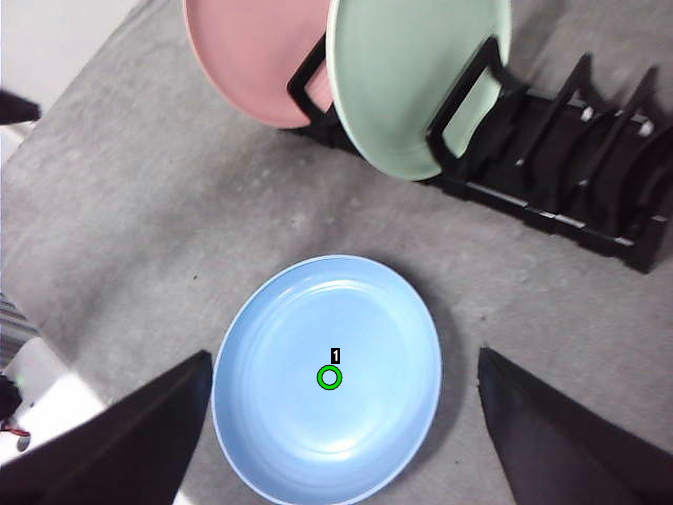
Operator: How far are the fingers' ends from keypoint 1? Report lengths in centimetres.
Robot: 27.5
